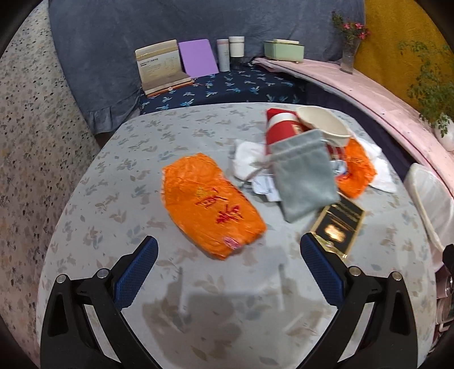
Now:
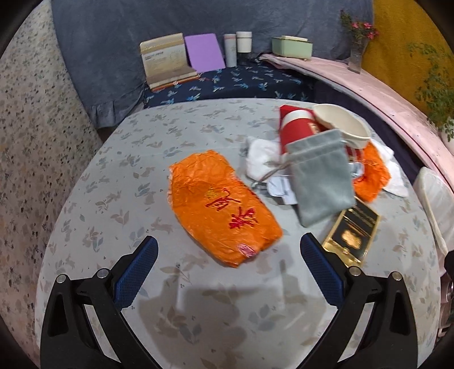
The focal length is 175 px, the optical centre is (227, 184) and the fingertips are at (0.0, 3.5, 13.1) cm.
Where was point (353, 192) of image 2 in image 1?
[336, 189]
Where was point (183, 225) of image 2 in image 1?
[175, 221]
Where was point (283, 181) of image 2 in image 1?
[267, 180]
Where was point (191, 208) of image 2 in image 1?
[182, 206]
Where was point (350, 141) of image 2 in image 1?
[331, 140]
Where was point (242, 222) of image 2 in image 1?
[228, 217]
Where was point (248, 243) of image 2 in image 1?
[232, 236]
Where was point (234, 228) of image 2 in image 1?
[220, 223]
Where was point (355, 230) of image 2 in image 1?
[339, 224]
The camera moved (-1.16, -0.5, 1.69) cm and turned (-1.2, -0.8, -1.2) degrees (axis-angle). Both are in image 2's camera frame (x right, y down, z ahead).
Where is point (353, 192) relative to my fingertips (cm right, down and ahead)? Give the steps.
Same point in image 1: (336, 189)
Lens distortion: too large to triangulate
Estimated depth ≈ 16.8 cm
Right of the camera ≈ 15.0 cm
Down from the camera ≈ 1.0 cm
From the fingertips = (right, down, depth) - fingertips = (15.0, 1.0, 16.8) - (0.0, 3.5, 13.1) = (15.0, -2.5, 3.7) cm
Would closing now pinch that exact spot? no
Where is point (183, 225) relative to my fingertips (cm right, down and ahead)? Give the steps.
Same point in image 1: (175, 221)
Lens distortion: small
With the camera's turn undone = (175, 221) rotated by (1.2, 0.8, 1.2) degrees = (177, 216)
Disparity in y = 216 - 225 = -9 px, too small to triangulate
Estimated depth ≈ 16.0 cm
Right of the camera ≈ -4.2 cm
Down from the camera ≈ 3.9 cm
From the fingertips = (right, down, depth) - fingertips = (-4.2, 3.9, 16.0) - (0.0, 3.5, 13.1) = (-4.2, 0.4, 2.9) cm
Would closing now pinch that exact spot? no
